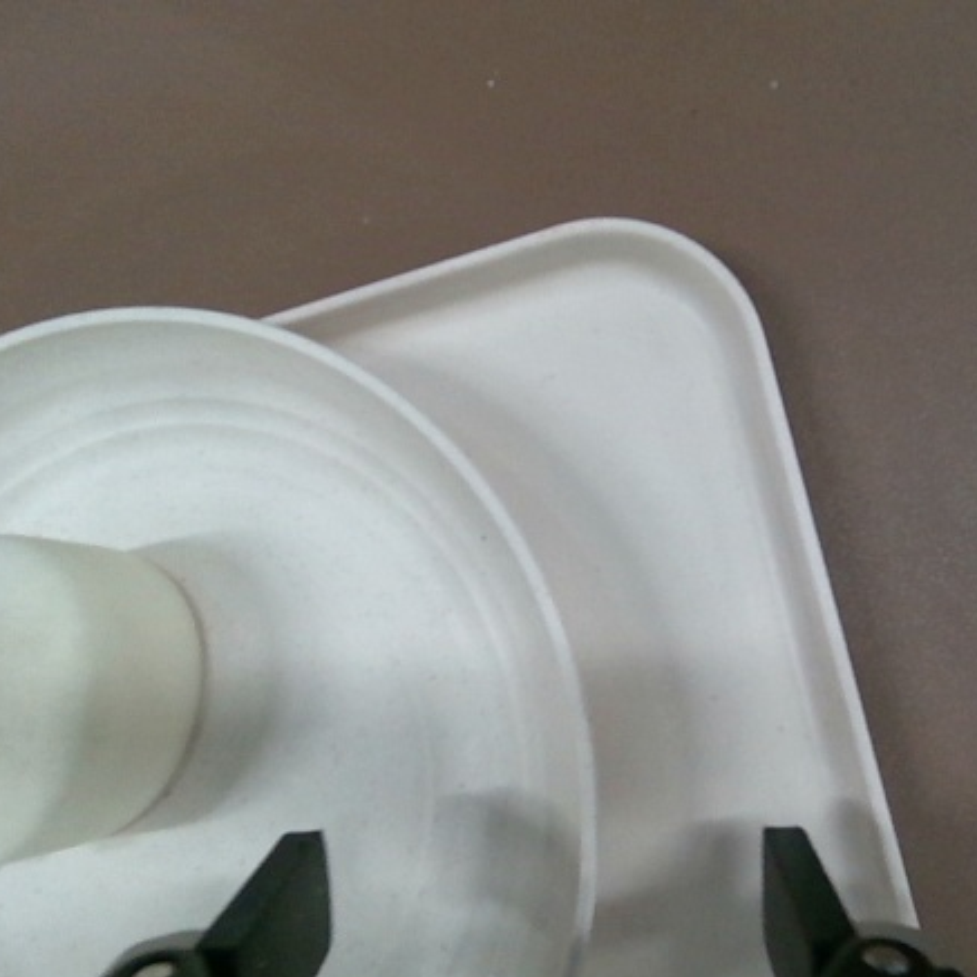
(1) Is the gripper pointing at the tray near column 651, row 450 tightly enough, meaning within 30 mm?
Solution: no
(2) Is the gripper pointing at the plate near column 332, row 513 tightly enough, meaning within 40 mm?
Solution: no
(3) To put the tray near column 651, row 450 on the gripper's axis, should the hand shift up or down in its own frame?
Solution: It's up in the gripper's frame.
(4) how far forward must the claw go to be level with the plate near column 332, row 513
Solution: Close to 0.029 m.
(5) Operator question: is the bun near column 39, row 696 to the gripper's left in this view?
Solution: yes
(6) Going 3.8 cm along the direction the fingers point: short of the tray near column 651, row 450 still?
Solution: no
